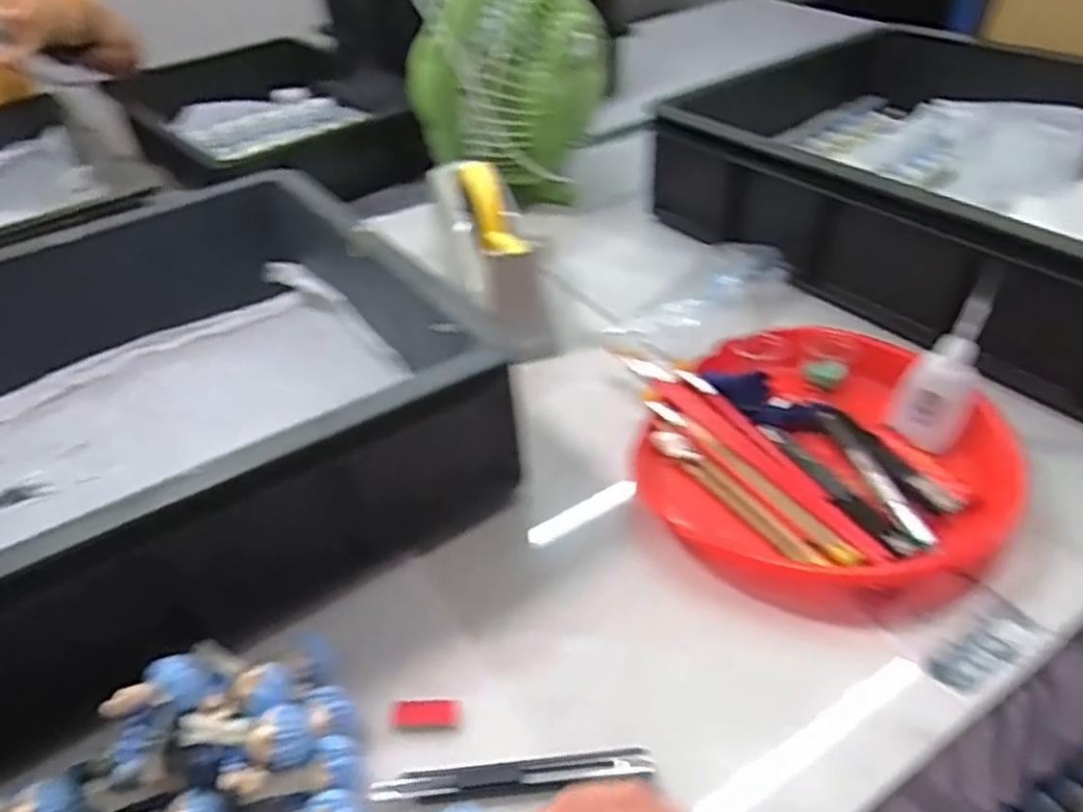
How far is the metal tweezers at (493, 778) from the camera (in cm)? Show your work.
Edge pixels: (366, 794), (654, 762)
Actual size parallel to the image plane ≈ 14.6 cm
Size in the image = √((654 − 366)² + (794 − 762)²) = 290 px
Focal length ≈ 740 px
Distance = focal length × actual size / size in the image = 740 × 14.6 / 290 = 37.3 cm
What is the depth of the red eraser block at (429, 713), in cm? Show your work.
Edge pixels: (390, 716), (461, 713)
Actual size parallel to the image plane ≈ 3.8 cm
Size in the image = √((461 − 390)² + (716 − 713)²) = 71 px
Distance = focal length × actual size / size in the image = 740 × 3.8 / 71 = 39.6 cm
